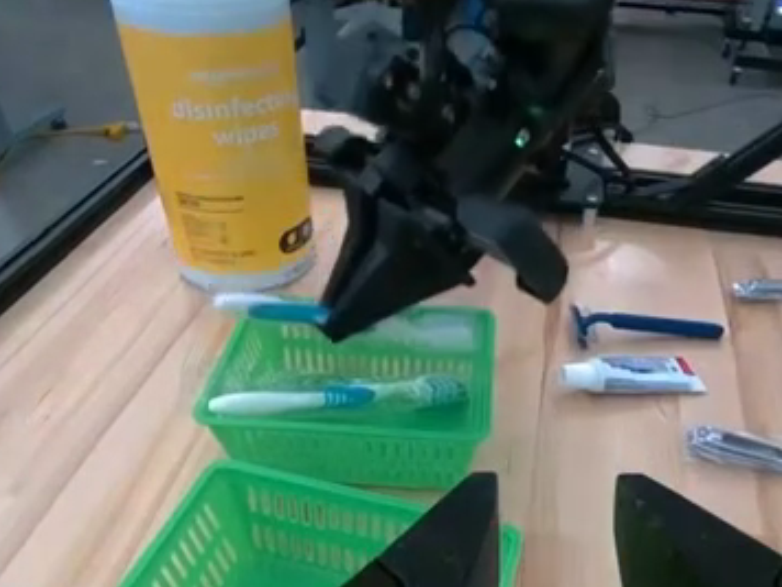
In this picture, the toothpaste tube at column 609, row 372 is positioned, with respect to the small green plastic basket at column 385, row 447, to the right.
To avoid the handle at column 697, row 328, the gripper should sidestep left.
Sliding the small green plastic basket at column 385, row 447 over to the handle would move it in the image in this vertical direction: up.
